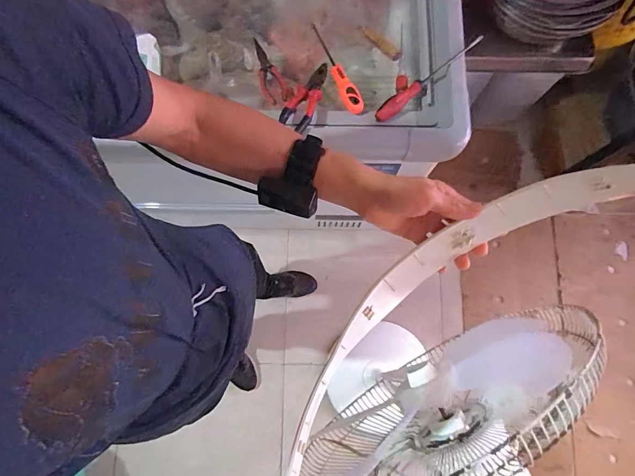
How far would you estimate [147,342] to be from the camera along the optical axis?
1.126 feet

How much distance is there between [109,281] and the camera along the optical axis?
27.4cm

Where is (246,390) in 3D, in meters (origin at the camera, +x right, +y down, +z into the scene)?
(-0.249, 0.535, 1.313)

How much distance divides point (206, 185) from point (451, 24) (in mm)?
734

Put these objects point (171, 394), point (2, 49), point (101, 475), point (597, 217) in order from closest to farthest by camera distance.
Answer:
point (2, 49), point (171, 394), point (101, 475), point (597, 217)

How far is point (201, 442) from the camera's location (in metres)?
1.312

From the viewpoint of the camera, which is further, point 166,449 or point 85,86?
point 166,449

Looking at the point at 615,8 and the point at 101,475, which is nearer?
the point at 615,8

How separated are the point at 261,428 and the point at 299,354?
293mm

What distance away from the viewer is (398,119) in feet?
2.376

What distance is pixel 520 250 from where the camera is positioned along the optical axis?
4.581 ft

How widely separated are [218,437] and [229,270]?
1020mm

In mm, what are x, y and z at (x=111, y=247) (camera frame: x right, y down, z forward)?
(-151, 7, 274)

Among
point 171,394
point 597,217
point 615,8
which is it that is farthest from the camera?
point 597,217

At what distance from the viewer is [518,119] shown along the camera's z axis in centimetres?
144.3

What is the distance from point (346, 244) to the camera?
1413 millimetres

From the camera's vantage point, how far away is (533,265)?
1.373 m

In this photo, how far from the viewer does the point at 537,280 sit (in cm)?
136.1

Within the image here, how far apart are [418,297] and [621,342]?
73.2 cm

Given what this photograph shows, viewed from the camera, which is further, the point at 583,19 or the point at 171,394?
the point at 583,19

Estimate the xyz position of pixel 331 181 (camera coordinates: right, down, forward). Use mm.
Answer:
(16, -65, 437)

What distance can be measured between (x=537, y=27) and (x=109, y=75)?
114.6cm

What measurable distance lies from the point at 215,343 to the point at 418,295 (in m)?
1.075
